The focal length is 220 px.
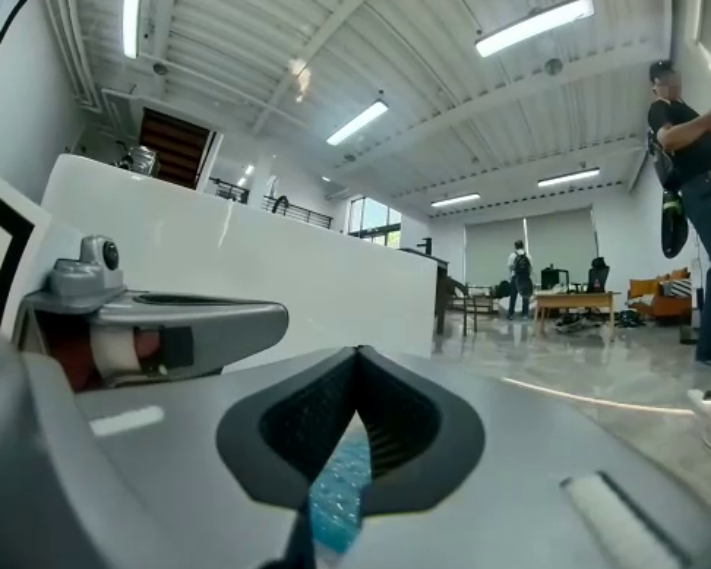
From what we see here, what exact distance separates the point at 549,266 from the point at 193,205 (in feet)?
18.739

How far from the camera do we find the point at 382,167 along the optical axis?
406.6cm

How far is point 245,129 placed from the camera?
10.049 feet

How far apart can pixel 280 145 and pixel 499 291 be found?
214.40 inches

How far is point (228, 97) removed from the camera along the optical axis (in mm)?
2403

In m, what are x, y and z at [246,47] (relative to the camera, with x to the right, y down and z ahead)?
(-1.392, -2.793, 1.574)

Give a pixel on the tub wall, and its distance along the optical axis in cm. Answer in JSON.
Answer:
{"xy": [288, 262], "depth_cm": 57.6}

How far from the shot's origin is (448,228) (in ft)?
15.597

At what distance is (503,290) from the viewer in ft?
14.040

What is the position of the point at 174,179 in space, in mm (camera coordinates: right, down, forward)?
(-3160, -1661, 2908)

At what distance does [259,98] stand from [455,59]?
2.819 metres

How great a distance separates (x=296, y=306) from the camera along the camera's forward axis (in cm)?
60.3

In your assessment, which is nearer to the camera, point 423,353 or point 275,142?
point 423,353

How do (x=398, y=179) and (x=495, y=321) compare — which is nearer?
(x=495, y=321)

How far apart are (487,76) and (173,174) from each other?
5012mm

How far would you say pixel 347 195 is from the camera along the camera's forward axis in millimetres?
4611

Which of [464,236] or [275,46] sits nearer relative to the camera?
[275,46]

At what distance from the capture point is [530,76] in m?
1.418
